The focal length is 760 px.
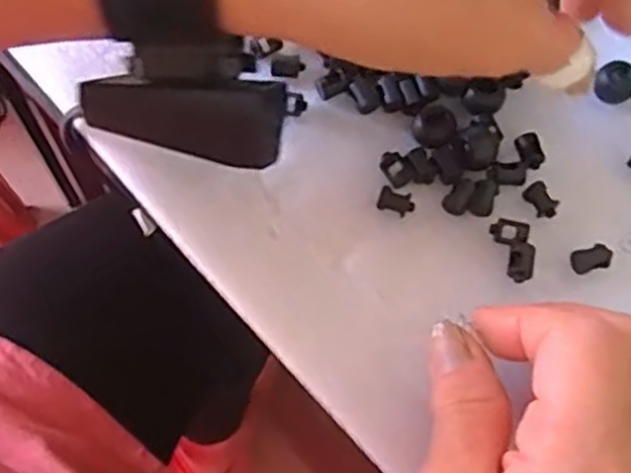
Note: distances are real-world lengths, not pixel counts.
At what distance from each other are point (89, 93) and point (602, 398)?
0.635 ft

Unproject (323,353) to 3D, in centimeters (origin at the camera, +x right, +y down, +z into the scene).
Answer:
(0.3, 4.3, 28.2)

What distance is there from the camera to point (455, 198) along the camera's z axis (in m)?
0.300

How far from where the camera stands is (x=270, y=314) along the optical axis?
0.950 ft

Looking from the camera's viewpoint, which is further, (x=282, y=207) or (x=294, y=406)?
(x=294, y=406)

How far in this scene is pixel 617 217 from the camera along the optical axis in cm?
30.3

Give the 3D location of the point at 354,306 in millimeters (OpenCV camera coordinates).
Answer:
(15, 27, 289)

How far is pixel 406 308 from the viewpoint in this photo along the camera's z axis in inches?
11.31

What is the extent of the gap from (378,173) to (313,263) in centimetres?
4.6

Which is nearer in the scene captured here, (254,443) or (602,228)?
(602,228)

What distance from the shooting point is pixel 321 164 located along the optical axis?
312 mm

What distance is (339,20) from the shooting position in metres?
0.233

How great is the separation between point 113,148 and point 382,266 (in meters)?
0.120

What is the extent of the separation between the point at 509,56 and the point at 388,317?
0.103m

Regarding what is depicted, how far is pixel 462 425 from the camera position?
224 millimetres

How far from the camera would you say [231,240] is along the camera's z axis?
11.84 inches

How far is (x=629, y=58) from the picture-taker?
0.328 m

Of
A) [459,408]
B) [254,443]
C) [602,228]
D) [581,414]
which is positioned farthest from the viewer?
[254,443]

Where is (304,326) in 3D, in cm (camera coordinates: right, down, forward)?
(-0.4, 3.4, 28.7)

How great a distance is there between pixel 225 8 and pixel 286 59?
0.097 metres

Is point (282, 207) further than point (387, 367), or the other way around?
point (282, 207)

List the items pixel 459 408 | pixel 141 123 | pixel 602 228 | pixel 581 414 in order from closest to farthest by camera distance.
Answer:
pixel 581 414 → pixel 459 408 → pixel 141 123 → pixel 602 228

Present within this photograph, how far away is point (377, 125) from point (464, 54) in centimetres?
7.9
